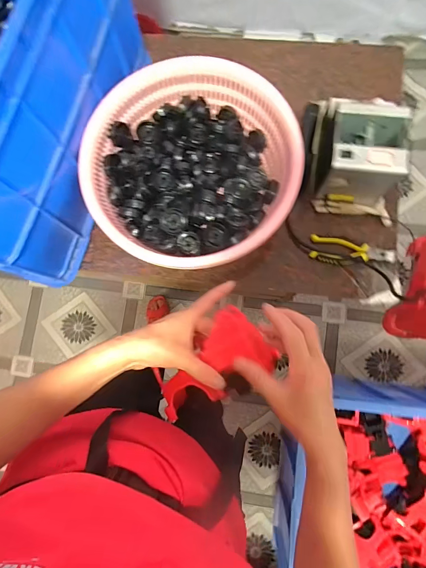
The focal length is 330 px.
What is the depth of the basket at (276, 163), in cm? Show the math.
Edge pixels: (77, 162), (305, 162)
Real size across the view ~ 44.0 cm
Apparent size = 305 - 77 = 228 px
Depth = focal length * real size / apparent size = 330 * 44.0 / 228 = 63.7 cm
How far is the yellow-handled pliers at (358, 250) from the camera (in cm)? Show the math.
Edge pixels: (309, 239), (396, 260)
Real size across the view ~ 18.0 cm
Apparent size = sqrt((396 - 309)**2 + (260 - 239)**2) = 89 px
Depth = focal length * real size / apparent size = 330 * 18.0 / 89 = 66.7 cm
